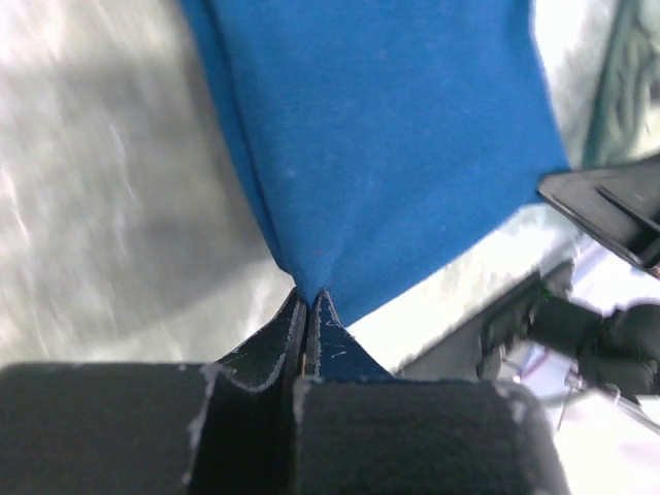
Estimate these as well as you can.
Operator: Which of point column 605, row 118 or point column 516, row 196 is the shorter distance from the camera?
Robot: Point column 516, row 196
Operator: From the camera, how far is point column 430, row 98? Use centimetres.
Robot: ~21.5 centimetres
Operator: How much is the distance from point column 430, row 98 to point column 338, row 24? Use centimetres.
Robot: ~6.8 centimetres
Operator: Which has more distance from the camera: point column 338, row 24 or point column 164, row 467?
Robot: Point column 338, row 24
